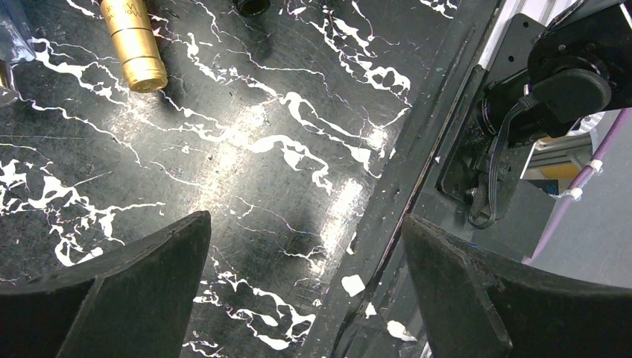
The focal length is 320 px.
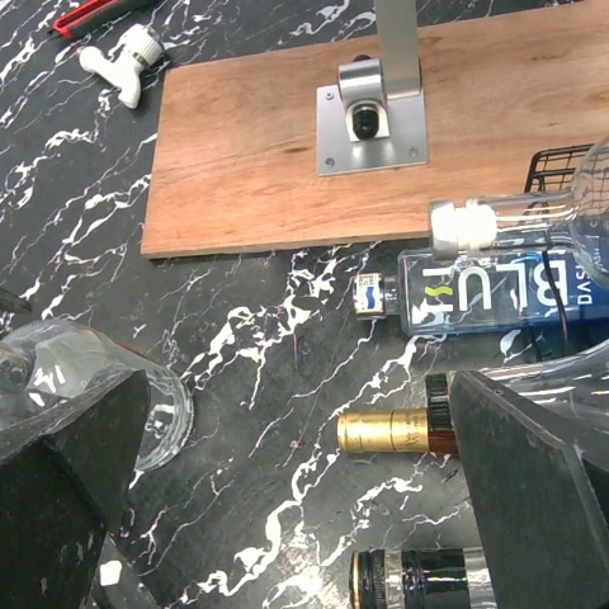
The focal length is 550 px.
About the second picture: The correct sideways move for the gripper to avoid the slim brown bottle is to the left.
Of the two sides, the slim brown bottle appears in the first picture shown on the left.
